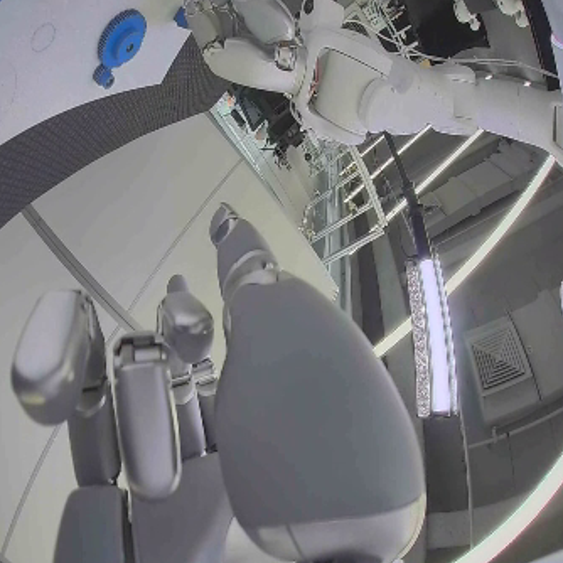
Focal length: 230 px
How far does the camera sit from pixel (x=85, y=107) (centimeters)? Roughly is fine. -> 20 cm
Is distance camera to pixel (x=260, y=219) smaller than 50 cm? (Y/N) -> N
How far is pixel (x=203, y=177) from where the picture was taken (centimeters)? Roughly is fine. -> 113 cm
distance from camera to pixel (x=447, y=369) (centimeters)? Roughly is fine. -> 48 cm
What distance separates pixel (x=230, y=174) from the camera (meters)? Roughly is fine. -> 1.24 m
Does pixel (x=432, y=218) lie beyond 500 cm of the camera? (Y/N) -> N
